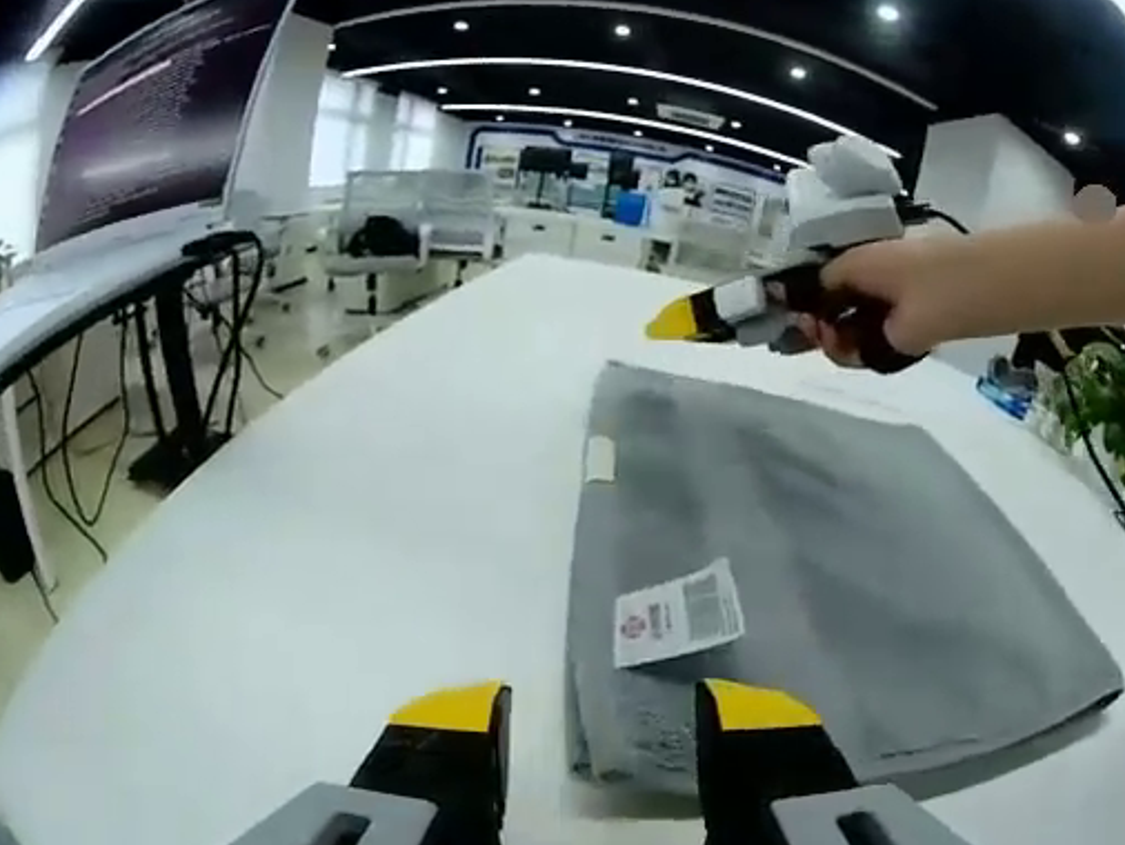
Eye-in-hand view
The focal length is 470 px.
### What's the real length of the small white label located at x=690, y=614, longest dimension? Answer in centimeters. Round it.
Around 5 cm long.

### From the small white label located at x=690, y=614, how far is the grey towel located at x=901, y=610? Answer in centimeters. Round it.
Just about 13 cm.

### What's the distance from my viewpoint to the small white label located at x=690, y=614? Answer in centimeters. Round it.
17 cm from the camera.

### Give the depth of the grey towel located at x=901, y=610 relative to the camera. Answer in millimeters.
I'd estimate 211 mm.

